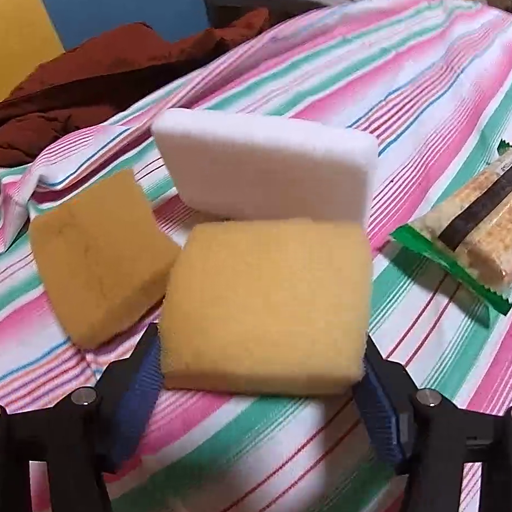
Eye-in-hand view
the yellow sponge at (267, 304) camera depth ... 0.105 m
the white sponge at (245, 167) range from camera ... 0.134 m
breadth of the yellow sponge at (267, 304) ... 0.067 m
